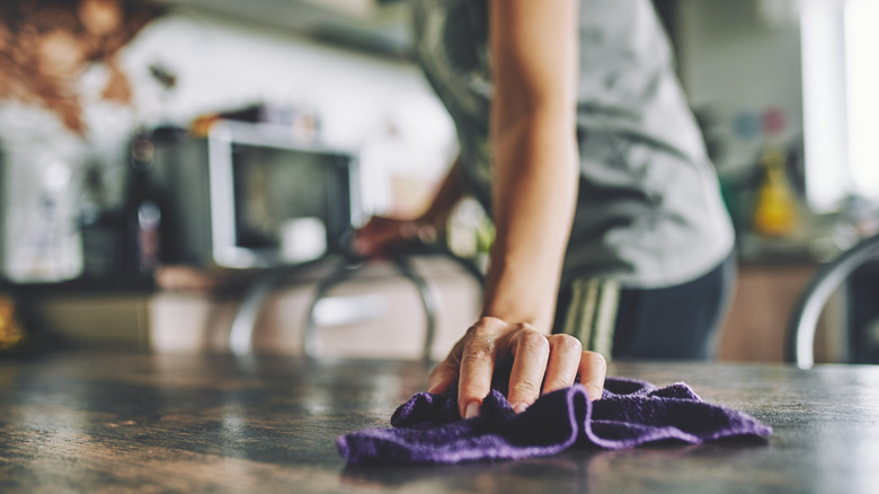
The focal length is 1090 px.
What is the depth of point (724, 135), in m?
3.053
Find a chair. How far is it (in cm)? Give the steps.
Position in the image: (321, 291)
Opposite edges: (233, 318), (481, 273)
Size in the image = √((481 − 233)² + (318 − 273)²) = 252 px
Real size ≈ 38.4 cm
Depth = focal length × real size ÷ size in the image = 1090 × 38.4 ÷ 252 = 166.1 cm
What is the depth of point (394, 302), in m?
2.050
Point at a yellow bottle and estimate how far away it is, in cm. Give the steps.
Position in the image: (774, 199)
Opposite edges: (773, 149), (775, 236)
Size in the image = √((775 − 773)² + (236 − 149)²) = 87 px
Real size ≈ 22.8 cm
Depth = focal length × real size ÷ size in the image = 1090 × 22.8 ÷ 87 = 285.7 cm
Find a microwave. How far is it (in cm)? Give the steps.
Position in the image: (252, 197)
Opposite edges: (151, 188), (358, 200)
Size in the image = √((358 − 151)² + (200 − 188)²) = 207 px
Real size ≈ 46.8 cm
Depth = focal length × real size ÷ size in the image = 1090 × 46.8 ÷ 207 = 246.4 cm
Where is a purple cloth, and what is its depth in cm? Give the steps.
Position in the image: (545, 425)
Opposite edges: (336, 442), (765, 425)
Size in the image = √((765 − 336)² + (442 − 425)²) = 429 px
Real size ≈ 35.3 cm
Depth = focal length × real size ÷ size in the image = 1090 × 35.3 ÷ 429 = 89.7 cm
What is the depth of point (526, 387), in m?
0.936
